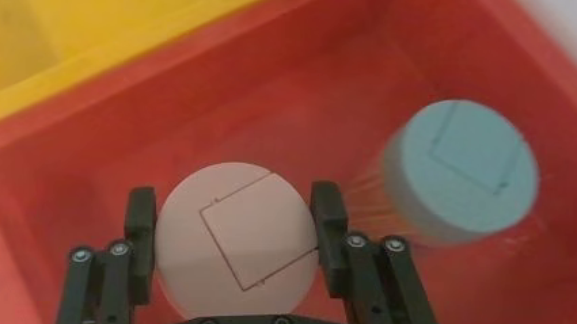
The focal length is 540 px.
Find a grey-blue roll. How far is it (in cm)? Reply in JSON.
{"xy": [458, 167], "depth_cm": 18.5}
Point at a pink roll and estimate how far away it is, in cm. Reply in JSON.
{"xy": [231, 243], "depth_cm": 16.5}
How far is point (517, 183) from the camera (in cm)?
18.3
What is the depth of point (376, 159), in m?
0.212
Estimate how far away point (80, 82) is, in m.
0.203
